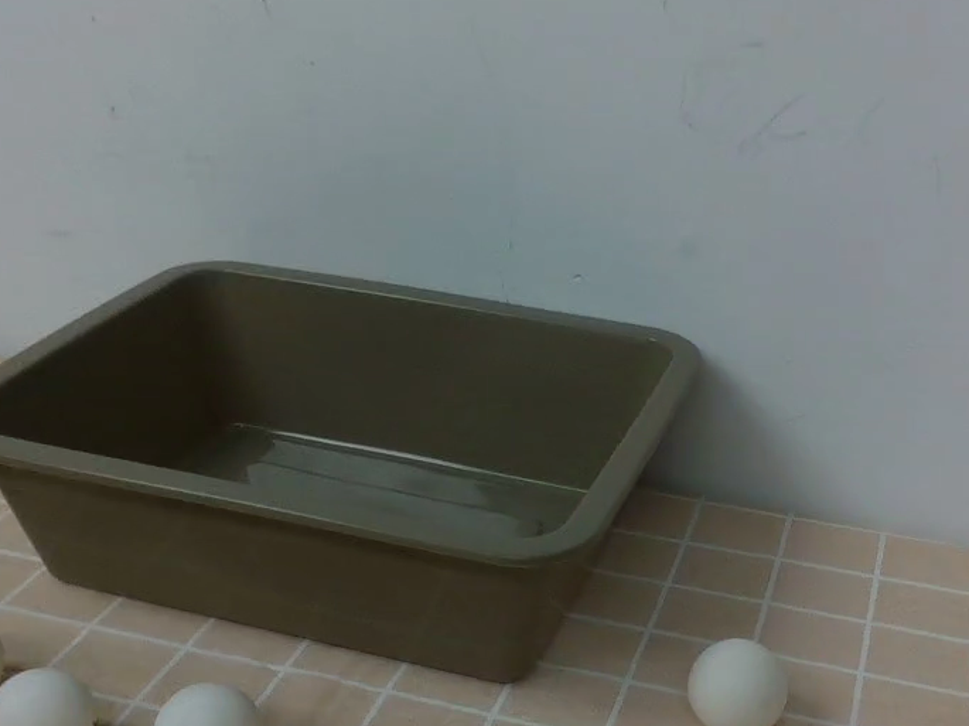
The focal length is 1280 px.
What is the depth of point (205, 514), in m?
0.533
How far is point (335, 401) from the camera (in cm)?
72.5
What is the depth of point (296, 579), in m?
0.544
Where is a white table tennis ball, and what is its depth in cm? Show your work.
Position in the image: (732, 687)
Endpoints: (688, 689), (787, 689)
Apparent size = 787 - 688 = 99 px
Real size: about 3.9 cm
Distance = focal length * real size / apparent size = 1280 * 3.9 / 99 = 50.4 cm
